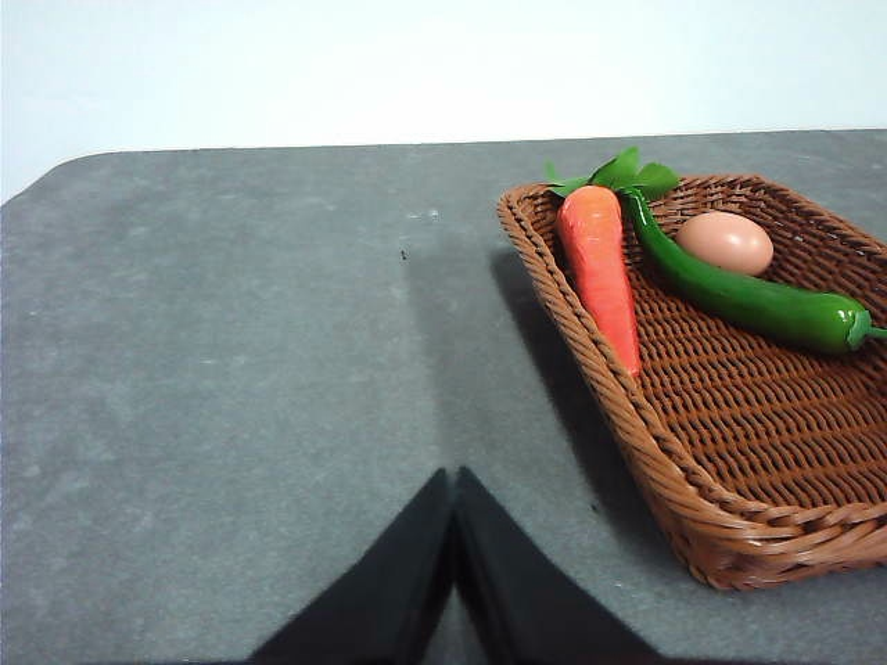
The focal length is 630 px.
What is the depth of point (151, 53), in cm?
65.0
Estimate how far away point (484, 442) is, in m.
0.310
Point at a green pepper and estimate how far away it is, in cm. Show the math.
Pixel: (798, 317)
Endpoints: (635, 231), (858, 346)
Apparent size = √((858 − 635)² + (346 − 231)²) = 251 px
Real size ≈ 14.2 cm
Depth = focal length × real size / apparent size = 630 × 14.2 / 251 = 35.6 cm
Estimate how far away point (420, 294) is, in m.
0.433
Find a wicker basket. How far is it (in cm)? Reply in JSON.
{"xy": [753, 439], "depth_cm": 29.2}
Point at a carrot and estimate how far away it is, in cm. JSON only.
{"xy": [589, 215], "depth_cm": 38.6}
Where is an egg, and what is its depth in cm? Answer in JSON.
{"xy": [728, 241], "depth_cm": 39.6}
